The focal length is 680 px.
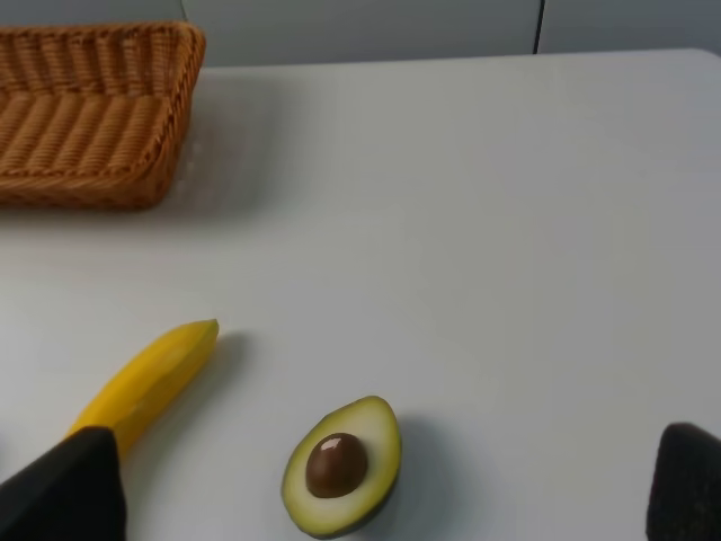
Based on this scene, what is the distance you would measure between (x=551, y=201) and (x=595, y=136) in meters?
0.087

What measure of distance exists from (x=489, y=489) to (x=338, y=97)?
15.04 inches

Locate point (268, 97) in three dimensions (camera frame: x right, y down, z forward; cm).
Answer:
(-8.8, -16.3, 64.3)

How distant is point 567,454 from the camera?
41.9 centimetres

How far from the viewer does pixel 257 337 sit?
480 mm

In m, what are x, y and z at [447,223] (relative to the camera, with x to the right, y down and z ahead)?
(0.066, -0.037, 0.534)

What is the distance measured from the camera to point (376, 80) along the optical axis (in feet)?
2.130

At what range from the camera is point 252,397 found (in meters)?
0.453

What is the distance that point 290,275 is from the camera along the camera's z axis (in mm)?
512

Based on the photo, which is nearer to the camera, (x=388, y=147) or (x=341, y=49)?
(x=388, y=147)

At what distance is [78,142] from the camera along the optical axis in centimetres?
60.3

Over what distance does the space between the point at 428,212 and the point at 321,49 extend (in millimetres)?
305

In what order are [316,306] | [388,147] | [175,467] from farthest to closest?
[388,147] → [316,306] → [175,467]

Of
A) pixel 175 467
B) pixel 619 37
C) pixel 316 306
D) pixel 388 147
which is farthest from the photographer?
pixel 619 37

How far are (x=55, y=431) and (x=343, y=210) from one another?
258 millimetres

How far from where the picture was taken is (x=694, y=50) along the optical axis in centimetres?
65.6

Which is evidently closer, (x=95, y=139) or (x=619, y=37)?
(x=95, y=139)

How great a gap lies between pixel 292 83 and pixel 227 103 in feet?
0.212

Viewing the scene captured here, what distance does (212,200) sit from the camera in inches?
22.17

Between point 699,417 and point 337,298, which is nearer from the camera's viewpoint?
point 699,417

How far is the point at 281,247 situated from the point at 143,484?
19.6 centimetres

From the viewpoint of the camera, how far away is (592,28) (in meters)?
0.720

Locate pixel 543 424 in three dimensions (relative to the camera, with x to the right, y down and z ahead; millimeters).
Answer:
(113, 95, 431)
